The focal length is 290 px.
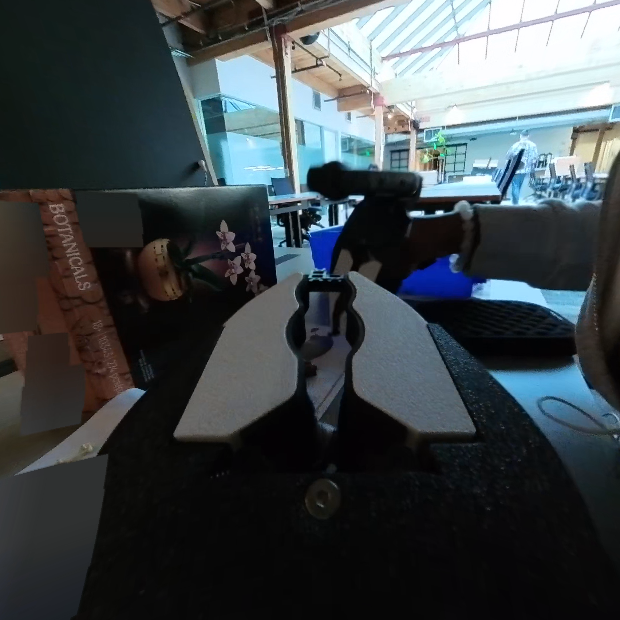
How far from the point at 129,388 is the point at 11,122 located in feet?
0.91

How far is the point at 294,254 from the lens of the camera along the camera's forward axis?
872 mm

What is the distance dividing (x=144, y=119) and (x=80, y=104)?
73mm

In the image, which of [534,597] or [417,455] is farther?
[417,455]

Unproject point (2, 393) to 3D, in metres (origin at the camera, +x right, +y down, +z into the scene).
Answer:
(-0.314, 0.083, 0.323)

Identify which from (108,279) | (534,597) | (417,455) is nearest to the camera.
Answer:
(534,597)

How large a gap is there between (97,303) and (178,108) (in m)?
0.35

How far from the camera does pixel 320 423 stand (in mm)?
241

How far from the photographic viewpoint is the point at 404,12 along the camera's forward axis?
407.7 centimetres

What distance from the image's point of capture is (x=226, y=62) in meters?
4.28

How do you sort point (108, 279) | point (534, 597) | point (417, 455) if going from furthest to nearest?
point (108, 279) > point (417, 455) > point (534, 597)

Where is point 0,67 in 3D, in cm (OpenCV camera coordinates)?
(-29.3, -23.3, 28.2)

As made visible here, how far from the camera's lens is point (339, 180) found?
241 mm

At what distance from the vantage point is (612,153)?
14.859 feet

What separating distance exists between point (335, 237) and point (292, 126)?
15.267 ft

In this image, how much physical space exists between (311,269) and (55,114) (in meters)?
0.49

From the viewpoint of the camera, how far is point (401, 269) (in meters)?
0.28

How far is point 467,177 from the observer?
442.3cm

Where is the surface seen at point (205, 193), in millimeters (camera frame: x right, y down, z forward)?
(-114, -131, 325)

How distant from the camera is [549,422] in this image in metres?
0.22

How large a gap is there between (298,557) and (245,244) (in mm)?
375

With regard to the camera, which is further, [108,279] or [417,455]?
[108,279]
